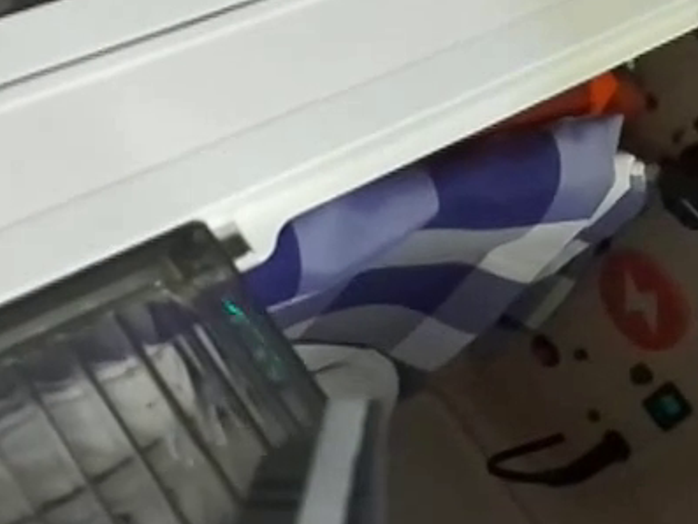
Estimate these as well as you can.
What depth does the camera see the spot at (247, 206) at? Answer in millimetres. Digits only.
304

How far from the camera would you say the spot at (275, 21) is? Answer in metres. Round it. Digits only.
0.33

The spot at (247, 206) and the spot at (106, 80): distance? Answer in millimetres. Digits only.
43

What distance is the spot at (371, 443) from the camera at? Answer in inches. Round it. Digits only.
6

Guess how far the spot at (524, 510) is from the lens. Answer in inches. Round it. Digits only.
23

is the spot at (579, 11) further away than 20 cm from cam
Yes

